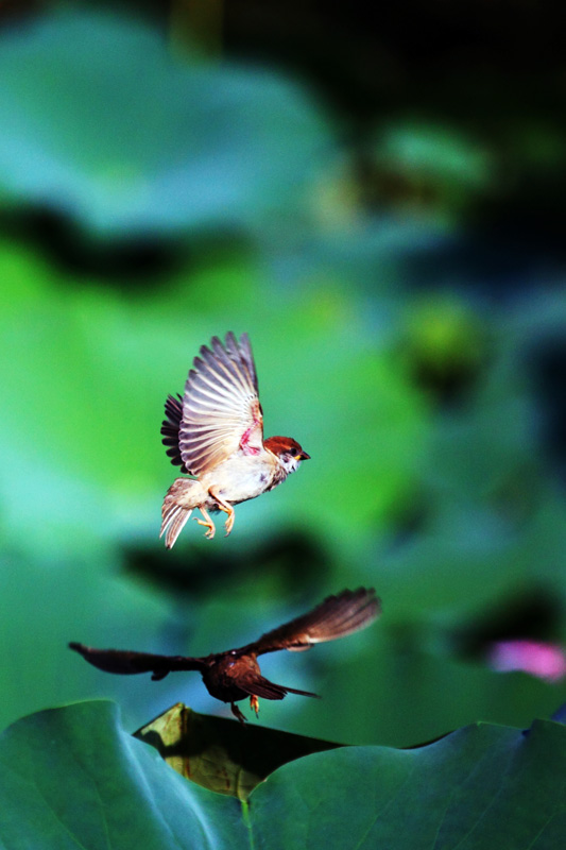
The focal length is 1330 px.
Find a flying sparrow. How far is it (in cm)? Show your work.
Position in the image: (243, 660)
Edge pixels: (95, 666), (377, 615)
Apparent size = √((377 − 95)² + (666 − 615)²) = 287 px
Real size ≈ 19.0 cm
Distance from the camera = focal length × real size / apparent size = 1330 × 19.0 / 287 = 88.0 cm
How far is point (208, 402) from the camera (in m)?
0.79
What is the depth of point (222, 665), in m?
0.87
